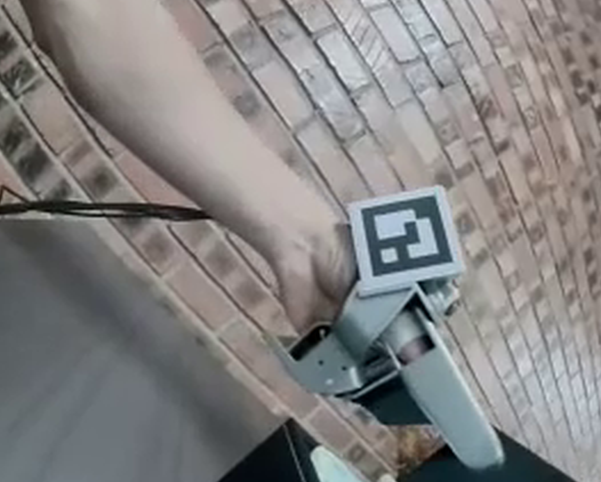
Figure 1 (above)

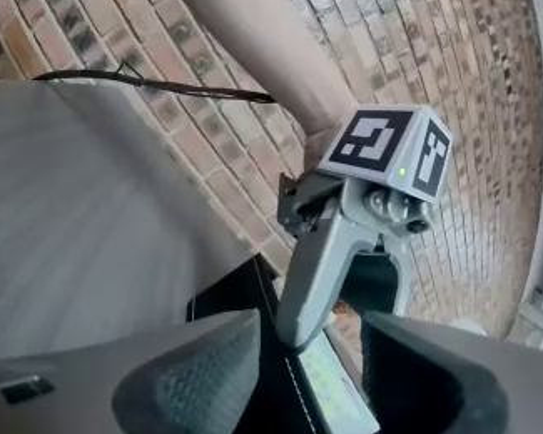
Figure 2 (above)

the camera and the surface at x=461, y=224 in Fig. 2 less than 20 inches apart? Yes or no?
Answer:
No
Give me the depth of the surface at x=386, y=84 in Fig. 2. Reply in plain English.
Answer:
Its depth is about 23.0 inches.
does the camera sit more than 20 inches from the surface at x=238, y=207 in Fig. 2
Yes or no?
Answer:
Yes
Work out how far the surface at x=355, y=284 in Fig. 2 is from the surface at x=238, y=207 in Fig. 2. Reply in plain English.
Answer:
Somewhere around 17.3 inches.
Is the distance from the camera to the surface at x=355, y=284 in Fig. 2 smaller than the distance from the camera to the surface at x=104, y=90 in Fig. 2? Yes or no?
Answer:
Yes
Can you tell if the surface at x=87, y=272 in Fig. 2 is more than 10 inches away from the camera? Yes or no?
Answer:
No
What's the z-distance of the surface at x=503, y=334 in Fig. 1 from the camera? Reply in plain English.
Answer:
29.0 inches from the camera.
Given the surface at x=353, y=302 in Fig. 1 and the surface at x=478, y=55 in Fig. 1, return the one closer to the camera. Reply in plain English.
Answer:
Pretty sure it's the surface at x=353, y=302 in Fig. 1.
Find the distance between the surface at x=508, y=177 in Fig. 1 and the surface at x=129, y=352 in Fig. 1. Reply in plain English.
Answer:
Around 30.9 inches, point to point.
